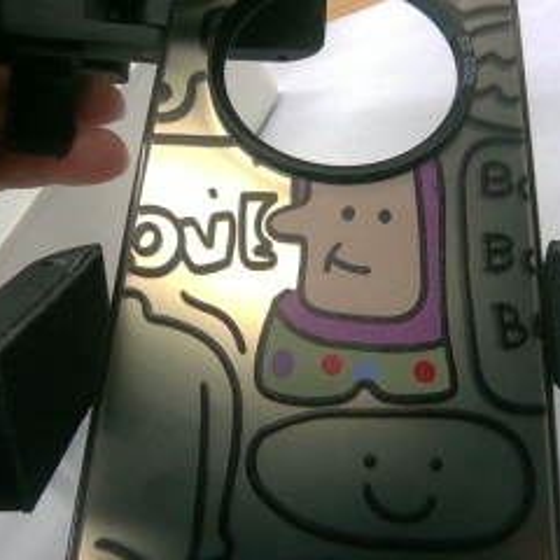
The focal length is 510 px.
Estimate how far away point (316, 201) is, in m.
0.10
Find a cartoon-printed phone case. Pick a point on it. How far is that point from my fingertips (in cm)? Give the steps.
Where the fingertips would meet: at (326, 309), depth ≈ 11.2 cm
Cartoon-printed phone case: at (323, 428), depth ≈ 8.4 cm
Ahead = object depth − fingertip depth = 8.4 − 11.2 = -2.8 cm
Right of the fingertips ≈ -0.3 cm
Down from the fingertips ≈ 1.8 cm
Total distance = √(ahead² + right² + down²) = √((-2.8)² + (-0.3)² + 1.8²) = 3.3 cm
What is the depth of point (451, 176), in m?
0.09
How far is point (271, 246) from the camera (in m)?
0.09
